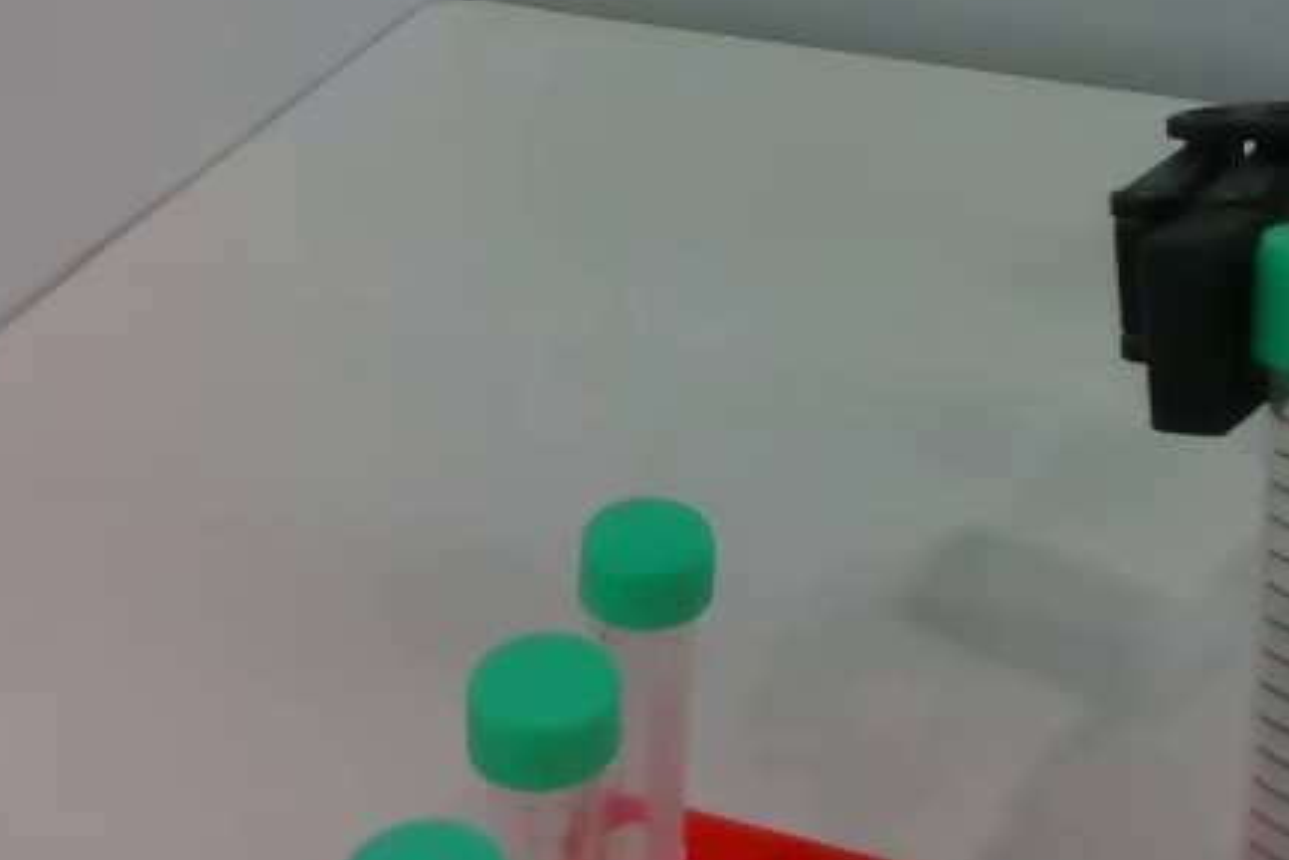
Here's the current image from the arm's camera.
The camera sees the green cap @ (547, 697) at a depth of 0.244 metres.
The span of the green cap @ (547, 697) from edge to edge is 0.020 metres.
